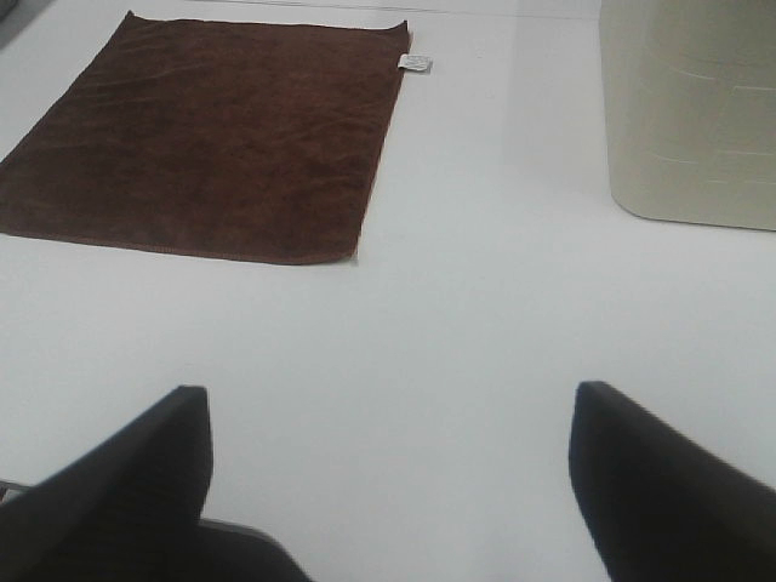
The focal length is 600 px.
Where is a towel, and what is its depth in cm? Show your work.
Position in the image: (206, 127)
Edge pixels: (28, 133), (383, 144)
Size in the image = sqrt((383 - 28)^2 + (144 - 133)^2) = 355 px
Physical size ≈ 31.4 cm
Distance from the camera = focal length * physical size / size in the image = 600 * 31.4 / 355 = 53.1 cm
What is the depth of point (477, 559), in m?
0.322
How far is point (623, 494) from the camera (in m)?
0.099
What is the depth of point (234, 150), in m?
0.520
